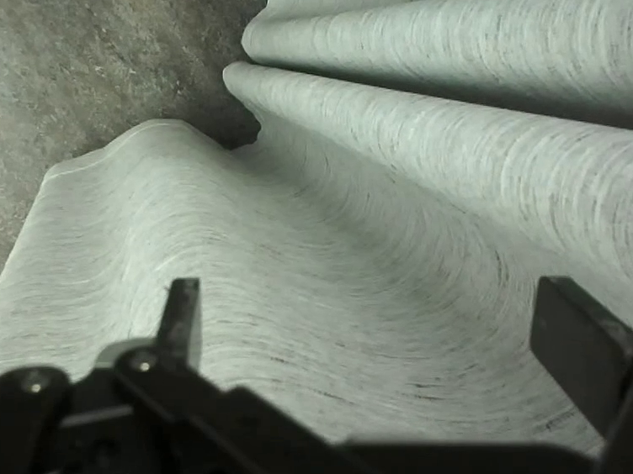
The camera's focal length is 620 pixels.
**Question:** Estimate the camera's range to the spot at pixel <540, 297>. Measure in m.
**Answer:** 0.165 m

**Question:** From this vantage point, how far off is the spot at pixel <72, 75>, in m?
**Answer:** 1.275 m

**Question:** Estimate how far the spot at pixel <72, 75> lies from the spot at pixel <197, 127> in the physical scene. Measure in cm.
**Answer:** 29.2 cm

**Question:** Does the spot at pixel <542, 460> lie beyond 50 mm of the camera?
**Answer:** yes

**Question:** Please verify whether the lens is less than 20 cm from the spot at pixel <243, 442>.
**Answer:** yes

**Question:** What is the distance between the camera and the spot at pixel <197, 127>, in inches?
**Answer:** 54.3 in

